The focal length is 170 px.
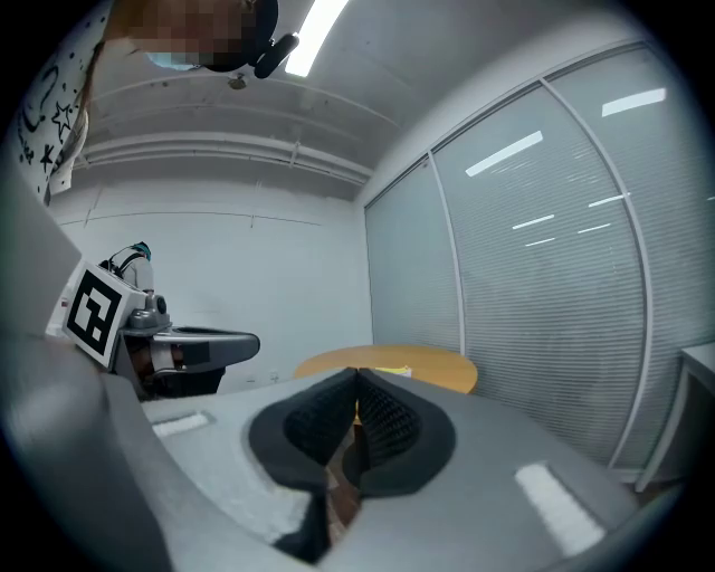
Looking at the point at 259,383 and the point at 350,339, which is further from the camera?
the point at 350,339

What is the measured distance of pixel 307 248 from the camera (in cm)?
201.9

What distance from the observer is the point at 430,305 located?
1.313 meters

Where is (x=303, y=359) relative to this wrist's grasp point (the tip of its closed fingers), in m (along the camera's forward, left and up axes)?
(1.642, 0.623, -0.785)

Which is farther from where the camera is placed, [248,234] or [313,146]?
[313,146]

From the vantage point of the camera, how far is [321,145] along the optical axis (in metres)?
2.139

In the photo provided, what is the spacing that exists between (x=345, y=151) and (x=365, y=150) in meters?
0.349

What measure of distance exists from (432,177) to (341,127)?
5.525 ft

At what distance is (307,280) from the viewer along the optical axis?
1938mm

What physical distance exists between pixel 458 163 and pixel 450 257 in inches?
30.27

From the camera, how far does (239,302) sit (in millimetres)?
1560

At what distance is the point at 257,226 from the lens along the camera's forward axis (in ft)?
5.810

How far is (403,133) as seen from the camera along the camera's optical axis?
1.539m

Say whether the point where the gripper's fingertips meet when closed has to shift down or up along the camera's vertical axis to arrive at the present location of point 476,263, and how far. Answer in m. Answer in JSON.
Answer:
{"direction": "up", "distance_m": 0.196}

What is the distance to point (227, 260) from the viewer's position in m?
1.560

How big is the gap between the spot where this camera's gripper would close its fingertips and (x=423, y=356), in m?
1.057

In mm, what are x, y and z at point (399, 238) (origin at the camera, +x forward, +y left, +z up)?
(1654, -404, 468)

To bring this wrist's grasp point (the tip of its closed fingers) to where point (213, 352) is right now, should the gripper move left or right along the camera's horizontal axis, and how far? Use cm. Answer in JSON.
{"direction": "left", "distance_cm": 12.6}

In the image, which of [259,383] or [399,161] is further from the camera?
[399,161]

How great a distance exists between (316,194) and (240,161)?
1236 millimetres

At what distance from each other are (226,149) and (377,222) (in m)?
1.977

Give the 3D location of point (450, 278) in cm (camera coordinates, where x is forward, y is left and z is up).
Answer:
(116.6, -67.9, 4.3)

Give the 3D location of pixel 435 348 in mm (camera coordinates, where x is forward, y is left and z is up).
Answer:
(1159, -566, -476)

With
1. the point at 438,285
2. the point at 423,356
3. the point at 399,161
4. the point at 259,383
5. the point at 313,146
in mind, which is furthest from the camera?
the point at 313,146

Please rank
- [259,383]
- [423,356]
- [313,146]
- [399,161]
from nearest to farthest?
1. [423,356]
2. [259,383]
3. [399,161]
4. [313,146]

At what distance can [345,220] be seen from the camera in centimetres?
235.6

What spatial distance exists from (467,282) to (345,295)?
1.422 m
